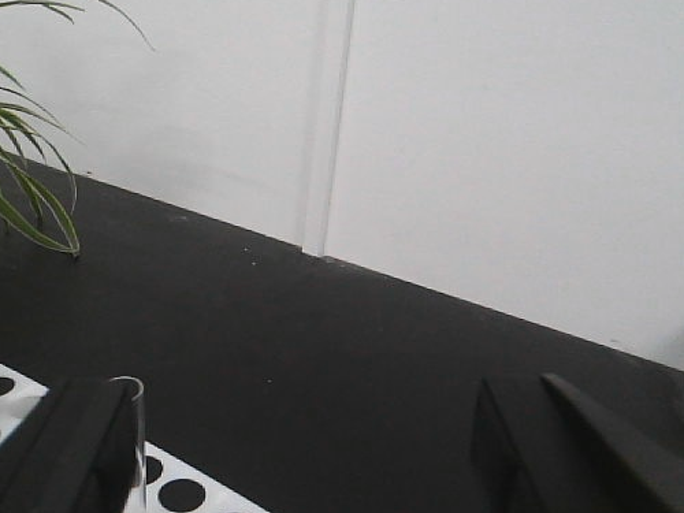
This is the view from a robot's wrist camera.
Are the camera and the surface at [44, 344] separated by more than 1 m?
no
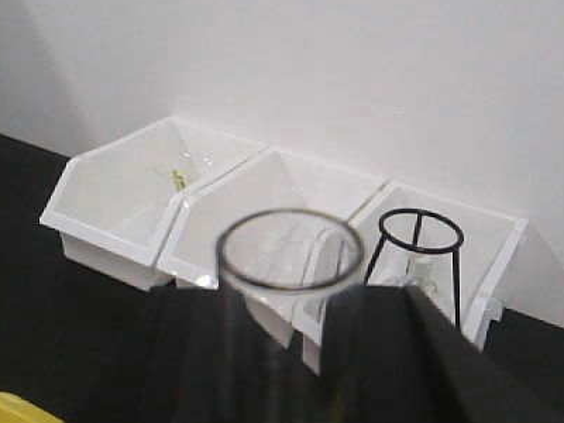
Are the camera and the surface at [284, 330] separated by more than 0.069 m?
yes
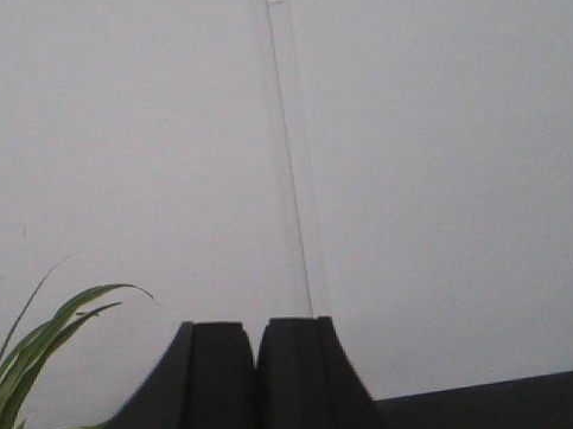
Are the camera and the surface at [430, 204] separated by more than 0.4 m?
yes
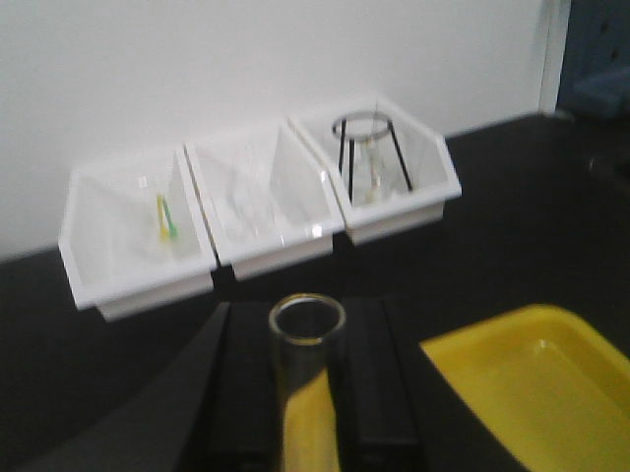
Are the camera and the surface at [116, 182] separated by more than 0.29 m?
yes
